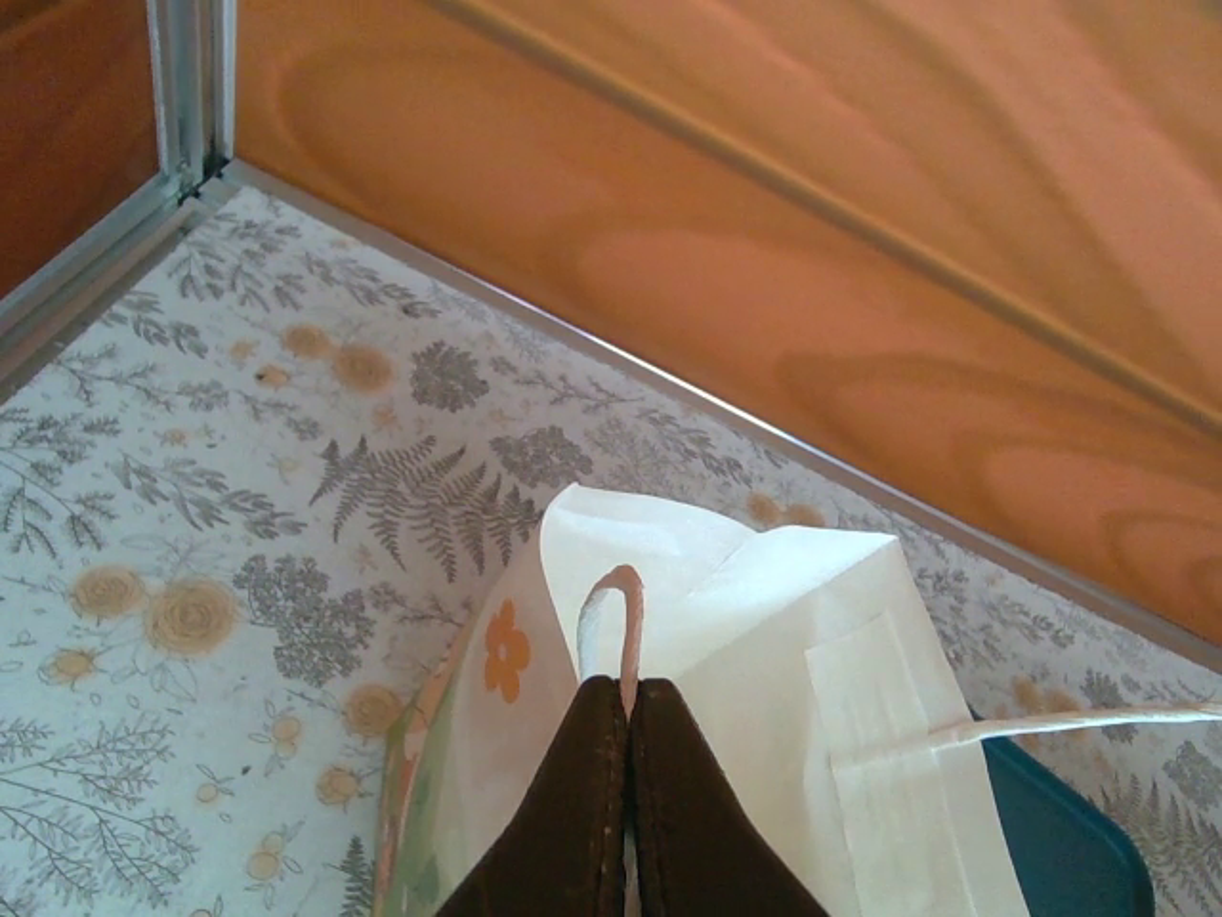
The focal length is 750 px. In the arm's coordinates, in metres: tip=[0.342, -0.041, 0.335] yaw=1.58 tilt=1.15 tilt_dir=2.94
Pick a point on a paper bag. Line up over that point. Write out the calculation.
Paper bag: at (795, 640)
Going straight down, the gripper lands: below the image
Error right in the image ~ 0.108 m
Error up in the image ~ 0.067 m
Image right, in the arm's axes = (cos(yaw), sin(yaw)) = (cos(1.58), sin(1.58)) = (-0.009, 1.000)
Image up, in the arm's axes = (-sin(yaw), cos(yaw)) = (-1.000, -0.009)
Move = error right * image right + error up * image up = 0.108 * (-0.009, 1.000) + 0.067 * (-1.000, -0.009) = (-0.068, 0.107) m
Target = tip + move = (0.342, -0.041) + (-0.068, 0.107) = (0.274, 0.066) m
Distance to move = sqrt((-0.068)**2 + 0.107**2) = 0.127 m
Lined up before the move (within 0.02 m)? 0.127 >= 0.02, so no
